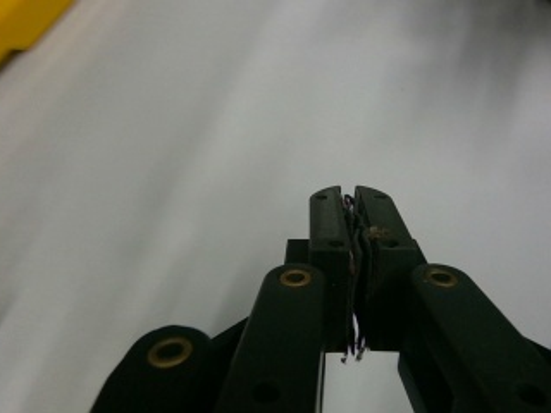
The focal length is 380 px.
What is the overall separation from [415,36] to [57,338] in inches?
9.98

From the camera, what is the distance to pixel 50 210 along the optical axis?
0.613 feet

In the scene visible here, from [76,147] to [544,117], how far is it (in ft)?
0.852

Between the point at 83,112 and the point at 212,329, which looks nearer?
the point at 212,329

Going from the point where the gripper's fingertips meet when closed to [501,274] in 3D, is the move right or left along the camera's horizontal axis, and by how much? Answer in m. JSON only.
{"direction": "right", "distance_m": 0.087}

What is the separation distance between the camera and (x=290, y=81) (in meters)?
0.219

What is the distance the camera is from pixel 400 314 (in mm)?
80

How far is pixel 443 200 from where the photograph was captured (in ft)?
0.603

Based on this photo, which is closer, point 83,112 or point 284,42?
point 83,112

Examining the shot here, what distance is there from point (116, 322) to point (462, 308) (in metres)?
0.145

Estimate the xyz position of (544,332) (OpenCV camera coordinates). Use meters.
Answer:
(0.121, 0.057, 0.155)

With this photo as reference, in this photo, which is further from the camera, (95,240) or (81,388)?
(95,240)

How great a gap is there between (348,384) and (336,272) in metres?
0.092

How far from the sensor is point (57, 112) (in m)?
0.212

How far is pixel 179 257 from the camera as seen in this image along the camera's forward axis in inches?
6.91

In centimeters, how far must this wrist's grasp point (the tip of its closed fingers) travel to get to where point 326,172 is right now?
8.4

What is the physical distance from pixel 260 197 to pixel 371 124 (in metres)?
0.075

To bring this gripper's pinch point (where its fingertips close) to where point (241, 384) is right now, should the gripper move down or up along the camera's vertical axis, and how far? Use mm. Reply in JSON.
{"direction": "down", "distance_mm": 17}

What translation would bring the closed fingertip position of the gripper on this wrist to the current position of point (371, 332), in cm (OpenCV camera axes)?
(0.1, 2.1, -3.1)

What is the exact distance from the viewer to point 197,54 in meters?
0.229

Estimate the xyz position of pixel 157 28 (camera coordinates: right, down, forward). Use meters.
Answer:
(-0.072, -0.110, 0.238)

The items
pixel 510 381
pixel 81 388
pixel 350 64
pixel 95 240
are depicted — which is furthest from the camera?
pixel 350 64

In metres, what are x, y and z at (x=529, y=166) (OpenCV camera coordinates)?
(0.138, -0.022, 0.190)

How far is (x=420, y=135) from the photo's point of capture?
0.660ft

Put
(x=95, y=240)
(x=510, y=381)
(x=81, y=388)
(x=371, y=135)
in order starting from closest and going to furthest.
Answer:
(x=510, y=381) < (x=81, y=388) < (x=95, y=240) < (x=371, y=135)

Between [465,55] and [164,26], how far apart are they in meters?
0.190

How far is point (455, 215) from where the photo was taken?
0.592ft
